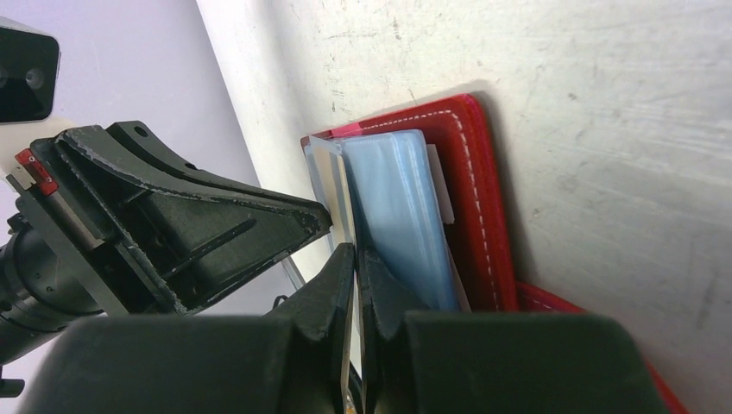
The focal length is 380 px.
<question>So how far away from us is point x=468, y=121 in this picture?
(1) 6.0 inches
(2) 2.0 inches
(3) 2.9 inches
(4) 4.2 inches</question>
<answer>(3) 2.9 inches</answer>
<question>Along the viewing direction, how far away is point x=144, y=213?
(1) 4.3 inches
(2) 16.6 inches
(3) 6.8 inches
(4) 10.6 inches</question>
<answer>(3) 6.8 inches</answer>
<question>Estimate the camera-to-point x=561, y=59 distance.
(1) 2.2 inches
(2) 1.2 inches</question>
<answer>(1) 2.2 inches</answer>
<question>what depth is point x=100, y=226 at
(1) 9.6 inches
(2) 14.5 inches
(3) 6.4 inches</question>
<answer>(3) 6.4 inches</answer>
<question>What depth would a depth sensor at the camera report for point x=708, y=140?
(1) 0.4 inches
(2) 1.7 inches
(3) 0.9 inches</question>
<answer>(2) 1.7 inches</answer>
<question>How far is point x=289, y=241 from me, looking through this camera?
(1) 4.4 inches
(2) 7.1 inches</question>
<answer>(2) 7.1 inches</answer>
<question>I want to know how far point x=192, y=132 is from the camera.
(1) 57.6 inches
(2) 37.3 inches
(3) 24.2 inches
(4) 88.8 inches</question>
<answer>(3) 24.2 inches</answer>
